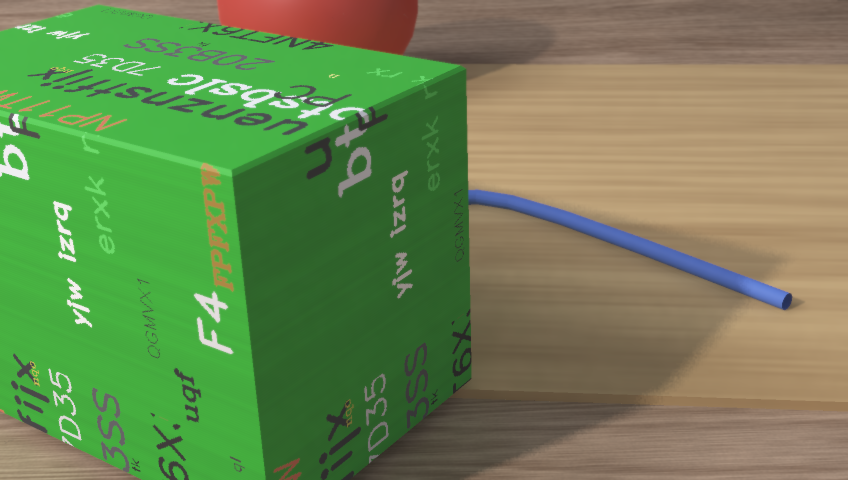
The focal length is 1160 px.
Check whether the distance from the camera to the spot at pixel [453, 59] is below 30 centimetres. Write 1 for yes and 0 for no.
0
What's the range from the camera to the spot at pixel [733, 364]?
Looks like 27.9 centimetres.
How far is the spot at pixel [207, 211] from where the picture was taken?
Approximately 19.8 centimetres.
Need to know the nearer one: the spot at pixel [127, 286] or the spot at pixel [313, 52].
That would be the spot at pixel [127, 286].
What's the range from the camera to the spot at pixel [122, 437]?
I'd say 24.2 centimetres.
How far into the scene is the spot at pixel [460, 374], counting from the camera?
Looks like 27.0 centimetres.
